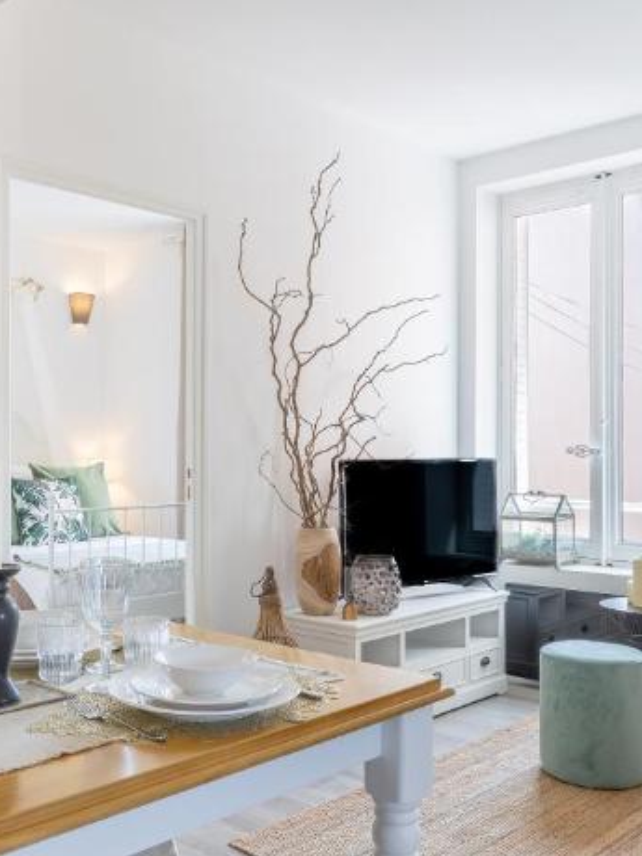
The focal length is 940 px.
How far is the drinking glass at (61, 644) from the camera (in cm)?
142.1
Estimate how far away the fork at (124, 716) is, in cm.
132.2
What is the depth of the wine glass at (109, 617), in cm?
150.4
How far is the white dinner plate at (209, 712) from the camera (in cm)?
131.6
